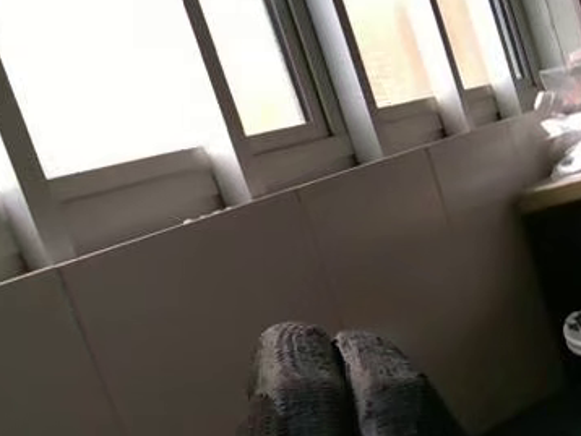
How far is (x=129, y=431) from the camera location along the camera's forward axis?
12.39 inches

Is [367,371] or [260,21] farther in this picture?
[260,21]

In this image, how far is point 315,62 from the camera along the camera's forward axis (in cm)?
65.9

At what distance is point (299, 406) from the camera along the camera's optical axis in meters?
0.07

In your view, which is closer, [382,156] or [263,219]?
[263,219]

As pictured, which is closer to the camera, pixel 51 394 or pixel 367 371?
pixel 367 371

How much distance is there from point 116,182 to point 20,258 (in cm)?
8.9

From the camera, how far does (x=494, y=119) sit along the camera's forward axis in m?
0.89

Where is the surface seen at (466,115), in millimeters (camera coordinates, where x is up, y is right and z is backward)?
(119, 208, -791)

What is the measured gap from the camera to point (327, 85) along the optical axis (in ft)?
2.17

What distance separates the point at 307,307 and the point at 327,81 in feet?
1.00

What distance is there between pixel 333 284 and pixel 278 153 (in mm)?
166

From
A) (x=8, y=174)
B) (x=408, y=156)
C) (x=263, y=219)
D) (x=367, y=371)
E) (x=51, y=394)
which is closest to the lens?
(x=367, y=371)

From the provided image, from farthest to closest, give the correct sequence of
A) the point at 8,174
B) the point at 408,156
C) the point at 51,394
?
the point at 408,156
the point at 8,174
the point at 51,394

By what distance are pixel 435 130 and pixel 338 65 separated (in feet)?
0.63

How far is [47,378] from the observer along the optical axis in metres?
0.29

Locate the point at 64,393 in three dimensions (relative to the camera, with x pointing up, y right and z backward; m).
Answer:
(-0.081, -0.104, -0.296)

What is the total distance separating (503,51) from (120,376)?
743 millimetres

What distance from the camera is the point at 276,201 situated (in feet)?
1.41

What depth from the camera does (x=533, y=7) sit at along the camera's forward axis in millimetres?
1028

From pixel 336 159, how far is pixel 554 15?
57.1cm

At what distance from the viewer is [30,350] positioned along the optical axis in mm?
290

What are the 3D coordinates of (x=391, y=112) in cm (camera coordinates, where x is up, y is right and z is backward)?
(11.5, 11.2, -74.1)
